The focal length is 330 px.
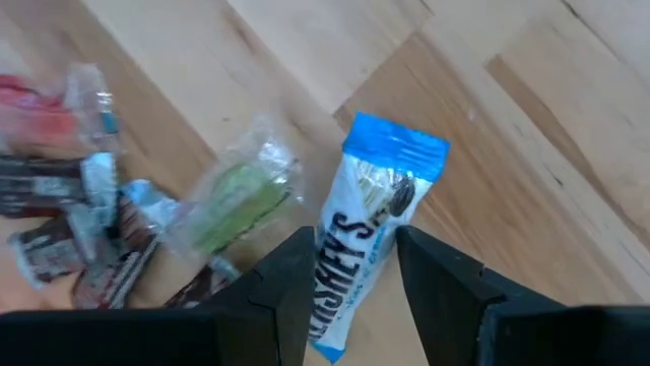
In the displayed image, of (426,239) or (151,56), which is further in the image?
(151,56)

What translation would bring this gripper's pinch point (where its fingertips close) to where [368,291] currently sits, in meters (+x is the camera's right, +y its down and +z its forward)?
(0.002, 0.019, 0.004)

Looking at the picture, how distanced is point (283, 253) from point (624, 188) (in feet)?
0.315

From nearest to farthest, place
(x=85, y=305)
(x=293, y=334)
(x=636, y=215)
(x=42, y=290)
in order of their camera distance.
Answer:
(x=293, y=334)
(x=636, y=215)
(x=85, y=305)
(x=42, y=290)

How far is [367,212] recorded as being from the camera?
0.100 metres

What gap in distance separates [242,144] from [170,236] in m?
0.052

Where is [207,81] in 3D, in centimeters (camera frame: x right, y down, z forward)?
(-4.6, -3.7, 12.2)

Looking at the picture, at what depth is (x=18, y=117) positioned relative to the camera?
0.152 metres

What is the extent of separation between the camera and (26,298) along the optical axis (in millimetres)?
187

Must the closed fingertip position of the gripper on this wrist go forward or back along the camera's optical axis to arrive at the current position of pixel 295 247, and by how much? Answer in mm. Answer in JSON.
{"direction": "back", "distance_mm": 23}

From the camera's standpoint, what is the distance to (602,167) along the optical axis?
0.302ft

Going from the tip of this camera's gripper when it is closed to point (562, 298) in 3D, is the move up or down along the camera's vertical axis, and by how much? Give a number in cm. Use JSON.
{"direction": "down", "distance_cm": 1.8}

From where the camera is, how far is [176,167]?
0.135 metres

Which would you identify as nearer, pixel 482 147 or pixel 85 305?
pixel 482 147

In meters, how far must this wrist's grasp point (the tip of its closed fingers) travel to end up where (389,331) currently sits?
0.042

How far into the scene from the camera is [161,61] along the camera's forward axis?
0.126 m

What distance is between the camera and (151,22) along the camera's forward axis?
4.85 inches

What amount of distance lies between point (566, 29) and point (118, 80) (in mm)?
157

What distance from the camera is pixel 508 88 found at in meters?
0.094

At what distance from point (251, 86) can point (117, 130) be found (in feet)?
0.221

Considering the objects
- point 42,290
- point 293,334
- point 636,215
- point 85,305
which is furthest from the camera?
point 42,290

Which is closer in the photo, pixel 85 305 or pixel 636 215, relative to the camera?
pixel 636 215

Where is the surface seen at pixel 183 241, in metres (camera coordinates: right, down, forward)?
(-0.061, 0.024, 0.135)

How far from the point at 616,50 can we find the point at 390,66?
0.059 meters

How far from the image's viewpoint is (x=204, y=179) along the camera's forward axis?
0.132 metres

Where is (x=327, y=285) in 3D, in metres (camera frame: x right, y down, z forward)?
(-0.001, 0.034, 0.108)

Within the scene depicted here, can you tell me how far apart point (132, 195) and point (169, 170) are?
1.8 cm
